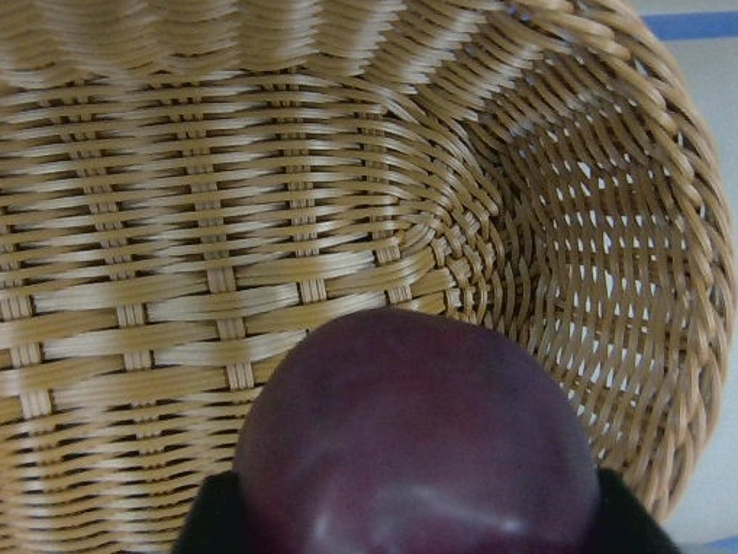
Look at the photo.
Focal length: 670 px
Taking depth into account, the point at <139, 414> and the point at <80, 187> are 8.0 cm apart.
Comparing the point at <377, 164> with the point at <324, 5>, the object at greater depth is the point at <377, 164>.
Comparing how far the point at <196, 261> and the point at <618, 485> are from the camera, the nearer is the point at <618, 485>.
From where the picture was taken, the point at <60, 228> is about 21.5 cm away.
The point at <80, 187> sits 21.4 cm from the camera.
